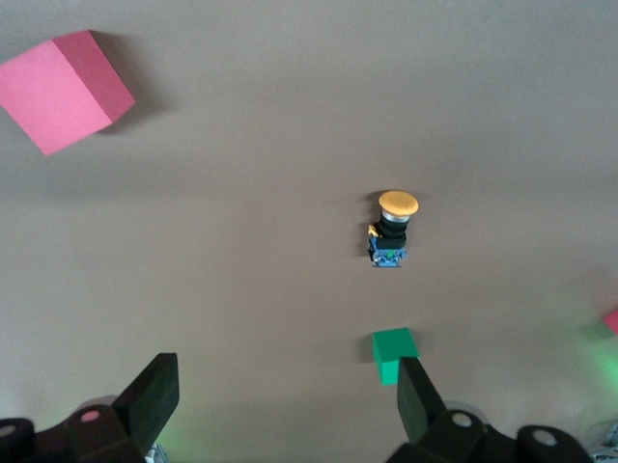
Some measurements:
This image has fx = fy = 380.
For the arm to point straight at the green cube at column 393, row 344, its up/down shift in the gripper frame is 10.8 centimetres down.
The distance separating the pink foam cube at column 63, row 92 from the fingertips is 24.0 centimetres.
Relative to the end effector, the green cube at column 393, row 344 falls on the right.
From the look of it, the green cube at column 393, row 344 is 48.7 centimetres from the camera.
